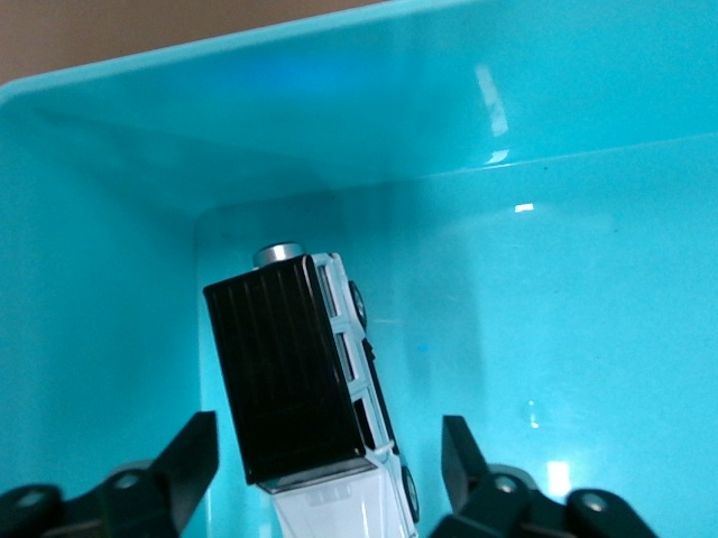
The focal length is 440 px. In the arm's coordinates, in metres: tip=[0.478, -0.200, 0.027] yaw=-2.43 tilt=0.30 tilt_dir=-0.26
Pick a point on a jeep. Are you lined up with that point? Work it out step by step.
Jeep: at (294, 370)
Spot straight below the gripper: (333, 428)
Error right in the image ≈ -0.009 m
Error up in the image ≈ 0.023 m
Image right, in the arm's axes = (cos(yaw), sin(yaw)) = (cos(-2.43), sin(-2.43)) = (-0.757, -0.653)
Image up, in the arm's axes = (-sin(yaw), cos(yaw)) = (0.653, -0.757)
Move = error right · image right + error up · image up = -0.009 · (-0.757, -0.653) + 0.023 · (0.653, -0.757) = (0.022, -0.012) m
Goal = tip + move = (0.478, -0.200) + (0.022, -0.012) = (0.500, -0.212) m
Distance to move = √(0.022² + (-0.012)²) = 0.025 m
Lined up (within 0.02 m)? 0.025 ≥ 0.02, so no
